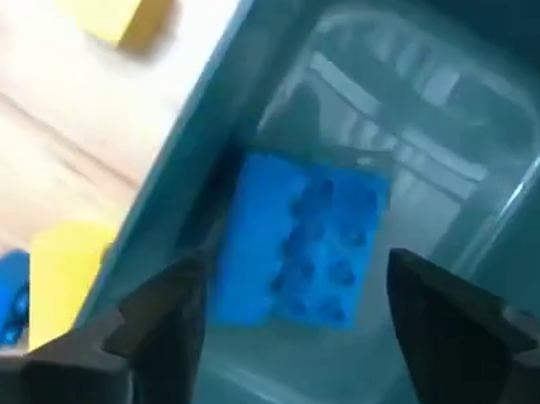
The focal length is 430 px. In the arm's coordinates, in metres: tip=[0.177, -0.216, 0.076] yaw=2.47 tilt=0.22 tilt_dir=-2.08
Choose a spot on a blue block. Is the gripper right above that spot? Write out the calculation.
Blue block: pixel (307, 240)
Where the gripper would land: (285, 228)
Offset right in the image ≈ 0.009 m
Offset up in the image ≈ -0.006 m
Image right, in the arm's axes = (cos(yaw), sin(yaw)) = (cos(2.47), sin(2.47)) = (-0.783, 0.622)
Image up, in the arm's axes = (-sin(yaw), cos(yaw)) = (-0.622, -0.783)
Move = offset right × image right + offset up × image up = 0.009 × (-0.783, 0.622) + (-0.006) × (-0.622, -0.783) = (-0.003, 0.010) m
New position = tip + move = (0.177, -0.216) + (-0.003, 0.010) = (0.174, -0.206) m
Length of the move = √((-0.003)² + 0.010²) = 0.010 m
Lined up (within 0.02 m)? 0.010 < 0.02, so yes
